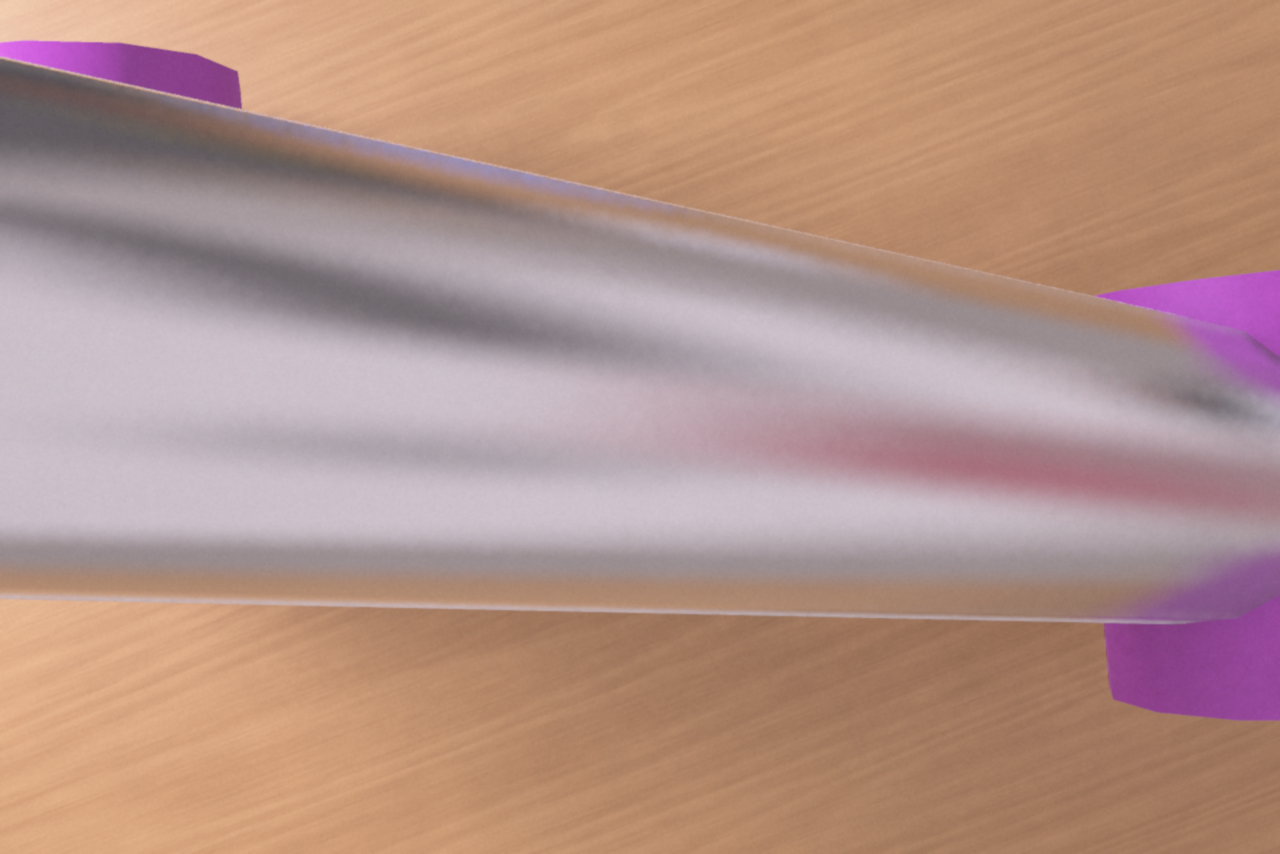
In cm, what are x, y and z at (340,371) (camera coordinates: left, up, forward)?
(3.7, 0.7, 19.7)

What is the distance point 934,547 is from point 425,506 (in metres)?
0.099

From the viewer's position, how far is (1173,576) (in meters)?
0.316

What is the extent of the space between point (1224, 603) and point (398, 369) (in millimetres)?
211

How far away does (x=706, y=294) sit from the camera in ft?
0.779

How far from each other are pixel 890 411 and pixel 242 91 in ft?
0.964

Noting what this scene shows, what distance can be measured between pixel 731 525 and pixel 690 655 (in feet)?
0.802

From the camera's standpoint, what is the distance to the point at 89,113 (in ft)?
0.622

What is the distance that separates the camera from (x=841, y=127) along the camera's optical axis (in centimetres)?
48.1

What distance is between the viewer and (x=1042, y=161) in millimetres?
481

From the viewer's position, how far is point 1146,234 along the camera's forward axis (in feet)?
1.580

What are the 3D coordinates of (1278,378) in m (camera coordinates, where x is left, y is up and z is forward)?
(-0.133, 0.010, 0.333)

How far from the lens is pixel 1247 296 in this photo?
346mm

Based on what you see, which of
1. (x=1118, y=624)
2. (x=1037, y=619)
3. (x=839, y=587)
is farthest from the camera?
(x=1118, y=624)

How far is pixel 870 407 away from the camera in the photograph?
25.3 centimetres

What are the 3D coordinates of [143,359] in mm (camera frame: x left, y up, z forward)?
(57, 8, 183)

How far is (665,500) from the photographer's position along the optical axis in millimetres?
233

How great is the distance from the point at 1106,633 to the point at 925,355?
6.22 inches

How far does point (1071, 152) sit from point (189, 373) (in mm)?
356

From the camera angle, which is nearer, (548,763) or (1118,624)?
(1118,624)

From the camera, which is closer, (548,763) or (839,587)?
(839,587)

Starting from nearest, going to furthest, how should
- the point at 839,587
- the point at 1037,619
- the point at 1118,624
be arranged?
the point at 839,587 < the point at 1037,619 < the point at 1118,624
